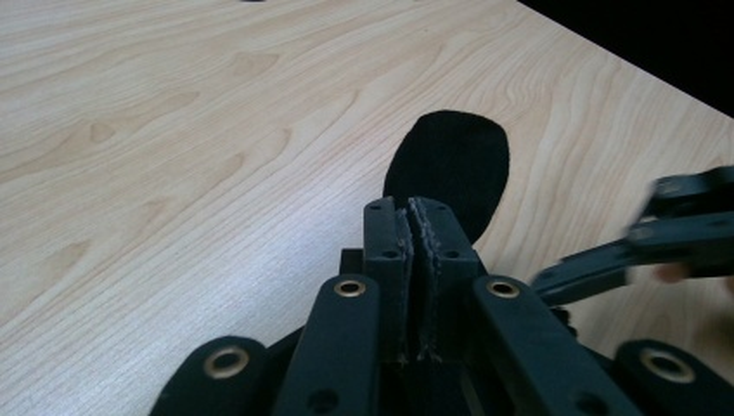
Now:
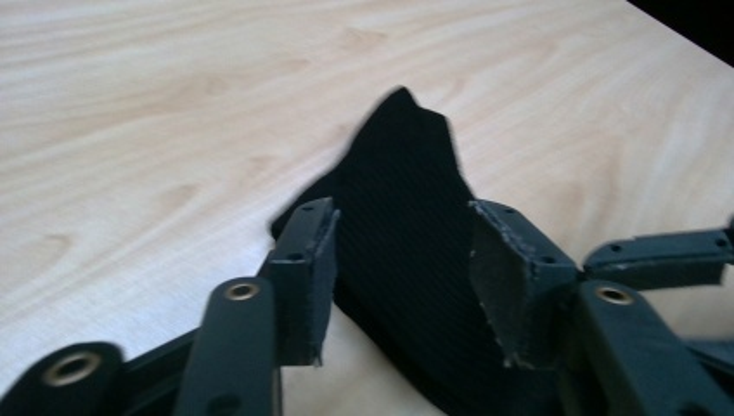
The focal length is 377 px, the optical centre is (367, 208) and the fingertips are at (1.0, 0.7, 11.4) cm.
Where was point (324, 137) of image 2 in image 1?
[223, 169]
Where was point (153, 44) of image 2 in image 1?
[21, 96]
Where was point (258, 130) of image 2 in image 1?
[152, 173]
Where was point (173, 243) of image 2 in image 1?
[66, 307]
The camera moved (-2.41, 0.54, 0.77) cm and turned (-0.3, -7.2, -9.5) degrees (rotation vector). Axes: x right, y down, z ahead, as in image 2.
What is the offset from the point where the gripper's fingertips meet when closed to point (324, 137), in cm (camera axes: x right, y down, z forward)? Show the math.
Same point in image 1: (223, 169)
Lens distortion: small
Without the rotation = (223, 169) rotated by (0.3, 7.2, 9.5) degrees = (283, 150)
Parallax in x = 283 - 324 = -41 px
Pixels from centre = 283 - 367 = -84 px
Depth = (focal length · move right - pixels from centre · move ahead) / parallax = (377 · (-2.41) - (-84) · 0.77) / (-41) = (-908.57 - (-64.68)) / (-41) = -843.89 / (-41) = 20.6 cm
Right of the camera = (x - centre x) · depth / focal length = (324 - 367) · 20.6 / 377 = -2.3 cm
Down from the camera = (y - centre y) · depth / focal length = (137 - 208) · 20.6 / 377 = -3.9 cm
Offset = (right, down, depth) - fingertips = (-2.3, -3.9, 20.6) - (1.0, 0.7, 11.4) = (-3.3, -4.6, 9.2) cm
Between the fingers? no
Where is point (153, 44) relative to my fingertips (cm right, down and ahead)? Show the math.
Same point in image 1: (21, 96)
Lens distortion: small
Without the rotation = (21, 96) rotated by (0.3, 7.2, 9.5) degrees = (119, 58)
Parallax in x = 119 - 153 = -34 px
Pixels from centre = 119 - 367 = -248 px
Depth = (focal length · move right - pixels from centre · move ahead) / parallax = (377 · (-2.41) - (-248) · 0.77) / (-34) = (-908.57 - (-190.96)) / (-34) = -717.61 / (-34) = 21.1 cm
Right of the camera ≈ -12.1 cm
Down from the camera ≈ -9.3 cm
Offset = (right, down, depth) - fingertips = (-12.1, -9.3, 21.1) - (1.0, 0.7, 11.4) = (-13.1, -10.0, 9.7) cm
Between the fingers? no
